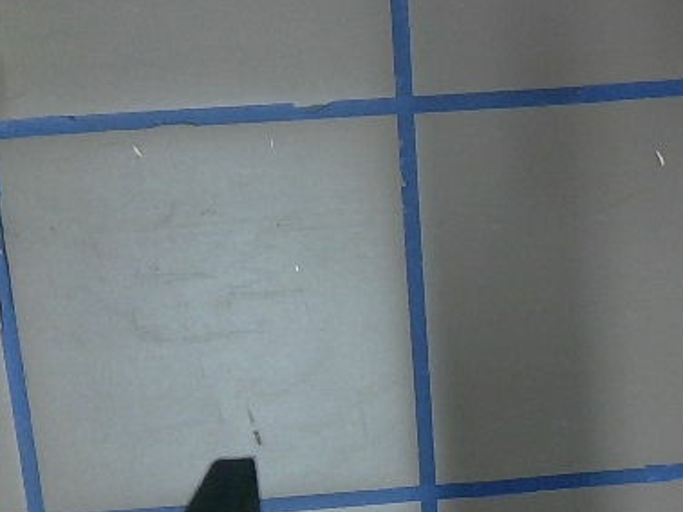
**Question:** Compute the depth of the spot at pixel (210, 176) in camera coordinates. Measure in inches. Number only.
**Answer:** 19.7

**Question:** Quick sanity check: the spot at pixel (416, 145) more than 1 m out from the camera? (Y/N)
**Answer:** N

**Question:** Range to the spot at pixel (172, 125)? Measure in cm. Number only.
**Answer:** 49.8

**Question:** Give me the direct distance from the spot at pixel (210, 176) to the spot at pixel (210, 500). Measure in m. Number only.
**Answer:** 0.383

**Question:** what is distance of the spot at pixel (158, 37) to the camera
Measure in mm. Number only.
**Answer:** 492

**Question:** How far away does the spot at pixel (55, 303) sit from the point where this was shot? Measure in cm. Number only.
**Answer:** 51.9

